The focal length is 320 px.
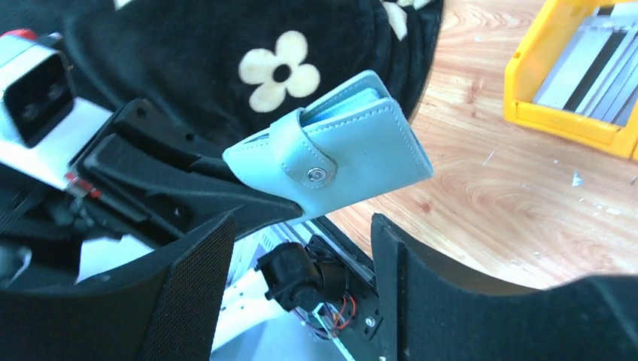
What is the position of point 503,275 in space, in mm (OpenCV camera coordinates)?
(214, 111, 366)

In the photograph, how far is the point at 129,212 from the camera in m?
0.191

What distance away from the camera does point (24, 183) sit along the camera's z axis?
8.29 inches

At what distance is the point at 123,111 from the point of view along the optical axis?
0.642 feet

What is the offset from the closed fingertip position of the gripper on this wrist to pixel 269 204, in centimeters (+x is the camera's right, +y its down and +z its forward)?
(-2.2, -0.3, 4.9)

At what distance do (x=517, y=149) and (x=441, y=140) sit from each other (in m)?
0.101

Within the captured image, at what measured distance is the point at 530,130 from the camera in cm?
37.6

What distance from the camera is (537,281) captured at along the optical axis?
0.342m

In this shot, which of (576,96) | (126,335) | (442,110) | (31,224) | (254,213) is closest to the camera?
(126,335)

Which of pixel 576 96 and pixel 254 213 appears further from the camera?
pixel 576 96

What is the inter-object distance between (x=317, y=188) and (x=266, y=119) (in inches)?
11.05

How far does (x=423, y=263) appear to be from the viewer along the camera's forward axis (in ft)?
0.284

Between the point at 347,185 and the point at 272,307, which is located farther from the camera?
the point at 272,307

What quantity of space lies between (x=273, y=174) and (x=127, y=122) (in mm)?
93

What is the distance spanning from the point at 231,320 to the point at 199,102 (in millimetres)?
287

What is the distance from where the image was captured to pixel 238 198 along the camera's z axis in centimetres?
19.5

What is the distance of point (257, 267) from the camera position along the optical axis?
18.06 inches

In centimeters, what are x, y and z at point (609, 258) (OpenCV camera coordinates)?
(27.8, 7.6, 30.4)

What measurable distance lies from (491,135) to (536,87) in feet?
0.235

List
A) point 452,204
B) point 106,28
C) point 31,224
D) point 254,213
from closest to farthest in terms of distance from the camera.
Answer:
point 254,213, point 31,224, point 106,28, point 452,204

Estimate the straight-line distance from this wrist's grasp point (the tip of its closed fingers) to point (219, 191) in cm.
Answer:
6.9

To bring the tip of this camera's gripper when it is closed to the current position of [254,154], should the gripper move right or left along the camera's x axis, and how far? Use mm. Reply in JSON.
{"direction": "left", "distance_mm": 27}

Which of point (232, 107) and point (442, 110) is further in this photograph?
point (442, 110)

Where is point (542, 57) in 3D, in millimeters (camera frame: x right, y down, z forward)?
(240, -129, 341)

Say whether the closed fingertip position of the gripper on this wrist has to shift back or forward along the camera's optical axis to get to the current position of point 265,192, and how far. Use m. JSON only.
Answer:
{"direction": "forward", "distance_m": 0.046}

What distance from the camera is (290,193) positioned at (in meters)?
0.191

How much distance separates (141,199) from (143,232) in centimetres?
3.0
